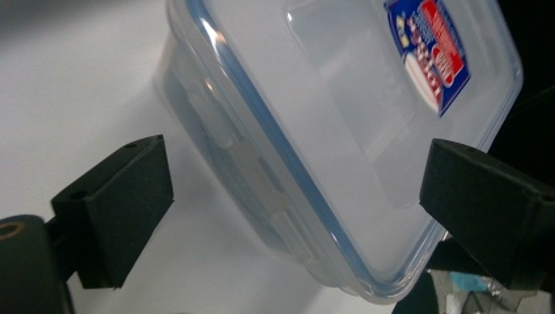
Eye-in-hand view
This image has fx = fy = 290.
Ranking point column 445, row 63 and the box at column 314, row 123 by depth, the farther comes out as point column 445, row 63.
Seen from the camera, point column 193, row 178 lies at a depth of 13 cm.
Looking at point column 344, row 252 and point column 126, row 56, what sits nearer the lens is point column 344, row 252.
